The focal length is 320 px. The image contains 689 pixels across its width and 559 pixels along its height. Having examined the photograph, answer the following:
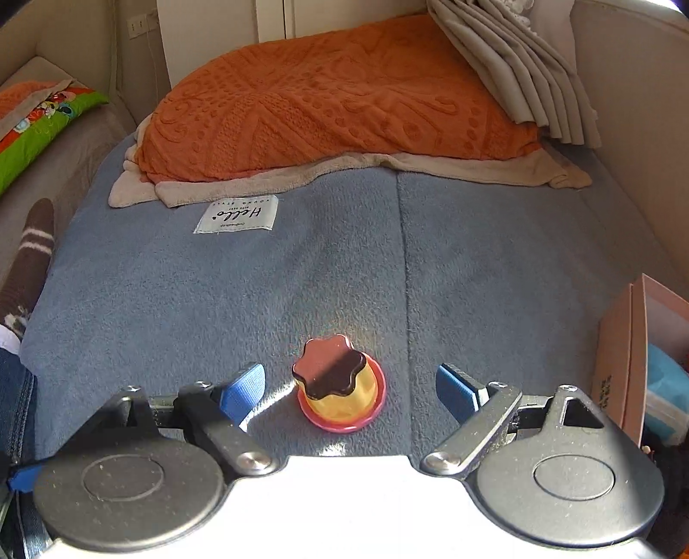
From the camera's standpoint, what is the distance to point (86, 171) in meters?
0.67

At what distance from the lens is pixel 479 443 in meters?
0.06

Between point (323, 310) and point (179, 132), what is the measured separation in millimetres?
332

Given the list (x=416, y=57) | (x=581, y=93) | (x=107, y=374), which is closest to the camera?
(x=107, y=374)

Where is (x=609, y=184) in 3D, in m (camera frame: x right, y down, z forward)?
(0.367, -0.151, 0.330)

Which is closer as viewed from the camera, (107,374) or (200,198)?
(107,374)

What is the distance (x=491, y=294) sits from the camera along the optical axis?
23.8 cm

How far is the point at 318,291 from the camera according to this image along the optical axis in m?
0.25

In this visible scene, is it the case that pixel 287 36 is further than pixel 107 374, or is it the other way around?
pixel 287 36

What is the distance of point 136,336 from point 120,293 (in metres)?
0.06

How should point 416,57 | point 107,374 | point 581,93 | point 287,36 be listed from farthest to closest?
point 287,36
point 416,57
point 581,93
point 107,374

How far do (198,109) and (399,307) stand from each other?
389 mm

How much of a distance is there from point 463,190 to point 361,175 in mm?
113

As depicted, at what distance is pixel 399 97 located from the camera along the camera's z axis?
1.146ft

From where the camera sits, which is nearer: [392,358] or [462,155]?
[392,358]

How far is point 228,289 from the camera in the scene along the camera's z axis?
255 millimetres

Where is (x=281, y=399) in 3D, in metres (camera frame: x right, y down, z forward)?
(-0.044, 0.070, 0.195)

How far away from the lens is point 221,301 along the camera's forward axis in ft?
0.81

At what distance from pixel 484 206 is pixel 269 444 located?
29.2 cm

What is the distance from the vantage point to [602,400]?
15.2 cm

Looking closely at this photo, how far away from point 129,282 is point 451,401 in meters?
0.30

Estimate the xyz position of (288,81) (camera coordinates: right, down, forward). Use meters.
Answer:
(-0.094, -0.313, 0.402)

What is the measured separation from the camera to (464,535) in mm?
39
